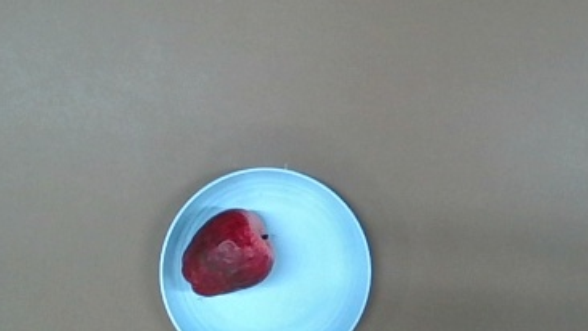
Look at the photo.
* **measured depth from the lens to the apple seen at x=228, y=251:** 534 mm.
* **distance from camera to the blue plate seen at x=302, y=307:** 604 mm.
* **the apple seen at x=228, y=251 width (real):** 82 mm.
